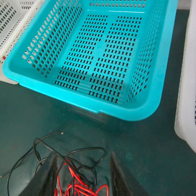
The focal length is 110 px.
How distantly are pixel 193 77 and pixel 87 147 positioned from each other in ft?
0.623

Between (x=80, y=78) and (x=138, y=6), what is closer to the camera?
(x=80, y=78)

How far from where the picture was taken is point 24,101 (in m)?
0.271

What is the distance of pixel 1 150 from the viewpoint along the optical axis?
0.230 meters

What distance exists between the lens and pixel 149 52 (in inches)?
7.60

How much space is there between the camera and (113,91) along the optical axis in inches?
10.07

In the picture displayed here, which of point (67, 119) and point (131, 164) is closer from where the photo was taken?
point (131, 164)

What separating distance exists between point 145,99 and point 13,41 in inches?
10.58

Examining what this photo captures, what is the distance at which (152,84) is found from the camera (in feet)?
0.465

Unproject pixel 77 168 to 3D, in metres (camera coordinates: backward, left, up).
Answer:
(-0.209, 0.041, -0.125)

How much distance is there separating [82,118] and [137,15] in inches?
12.45

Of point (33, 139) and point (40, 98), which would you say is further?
point (40, 98)

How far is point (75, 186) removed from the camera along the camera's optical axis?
187mm

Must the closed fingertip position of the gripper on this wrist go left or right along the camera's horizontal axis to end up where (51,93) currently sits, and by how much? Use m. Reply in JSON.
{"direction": "left", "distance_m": 0.053}

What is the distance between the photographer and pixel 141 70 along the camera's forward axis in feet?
0.676

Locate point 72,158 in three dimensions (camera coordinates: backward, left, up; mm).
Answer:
(-217, 52, -112)

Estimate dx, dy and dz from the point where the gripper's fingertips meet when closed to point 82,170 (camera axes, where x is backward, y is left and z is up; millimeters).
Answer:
(-115, 16, -80)

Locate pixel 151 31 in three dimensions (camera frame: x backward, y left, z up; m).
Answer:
(-0.232, -0.103, 0.124)

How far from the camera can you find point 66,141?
0.228 meters

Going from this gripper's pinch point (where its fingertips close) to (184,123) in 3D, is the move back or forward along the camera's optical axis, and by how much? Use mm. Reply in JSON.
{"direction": "forward", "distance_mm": 31}

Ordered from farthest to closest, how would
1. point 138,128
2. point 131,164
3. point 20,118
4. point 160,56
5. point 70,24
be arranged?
point 70,24
point 20,118
point 138,128
point 131,164
point 160,56

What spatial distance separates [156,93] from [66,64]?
0.237m

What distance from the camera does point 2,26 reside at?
359 mm

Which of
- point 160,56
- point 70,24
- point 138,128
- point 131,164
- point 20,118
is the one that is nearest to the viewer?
point 160,56

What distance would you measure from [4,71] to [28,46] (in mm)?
71

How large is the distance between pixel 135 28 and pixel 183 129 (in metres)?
0.282

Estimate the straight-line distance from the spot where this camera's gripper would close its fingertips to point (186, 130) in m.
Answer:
0.106
